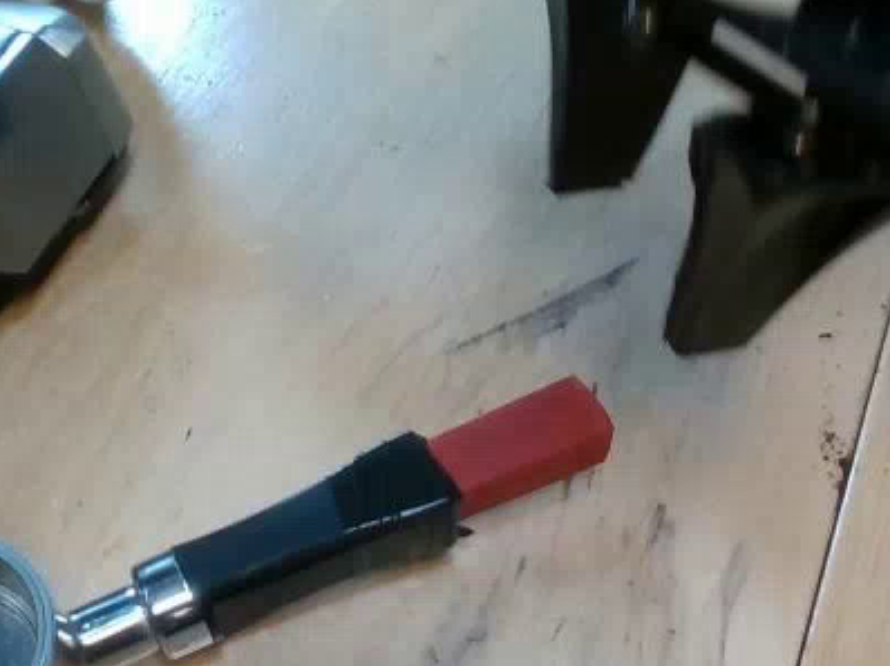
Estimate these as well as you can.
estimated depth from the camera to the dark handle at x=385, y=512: 13 inches
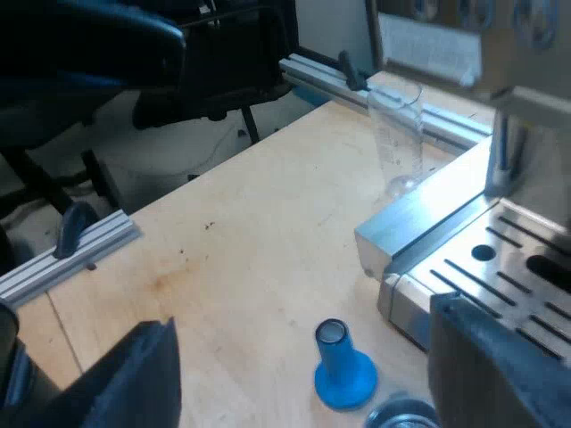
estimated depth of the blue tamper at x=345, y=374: 16 inches
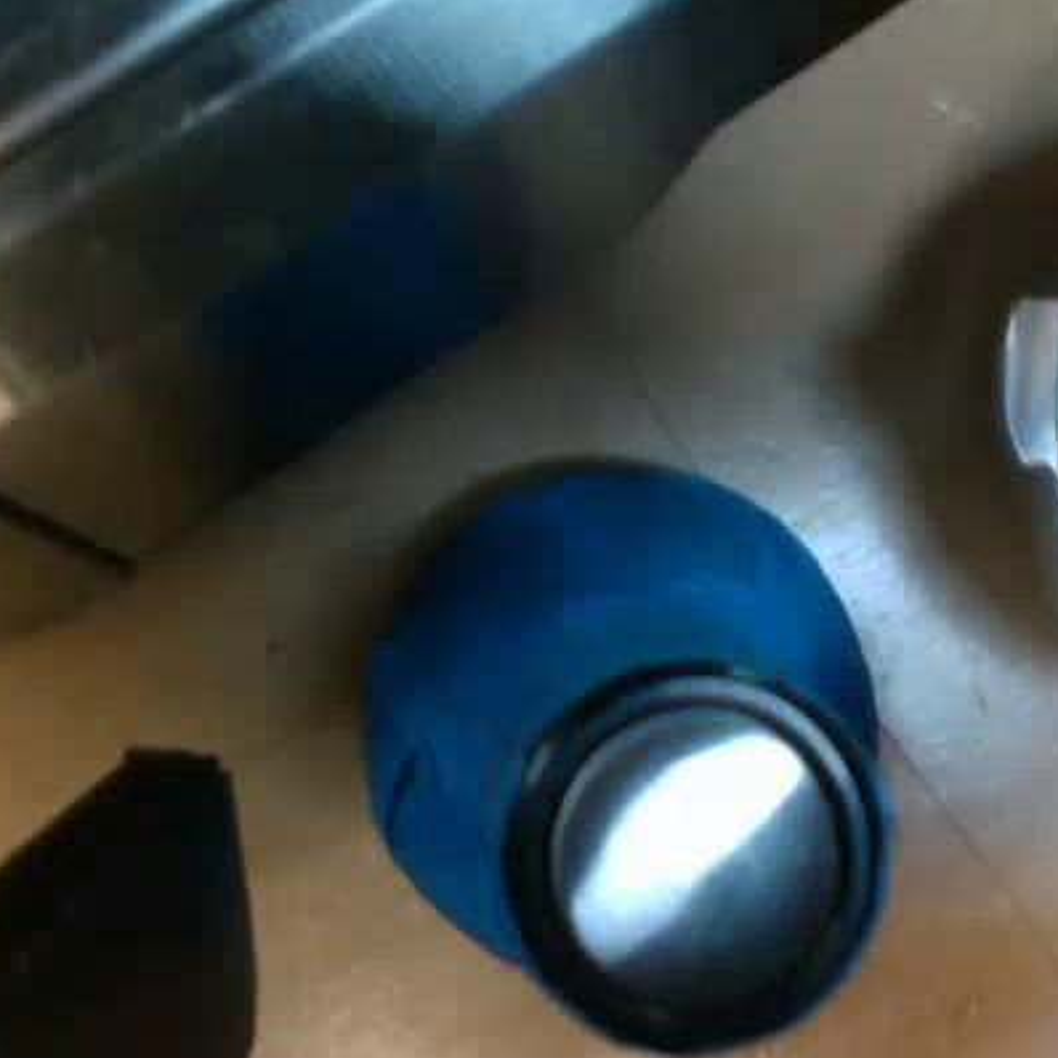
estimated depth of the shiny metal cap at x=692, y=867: 4 inches
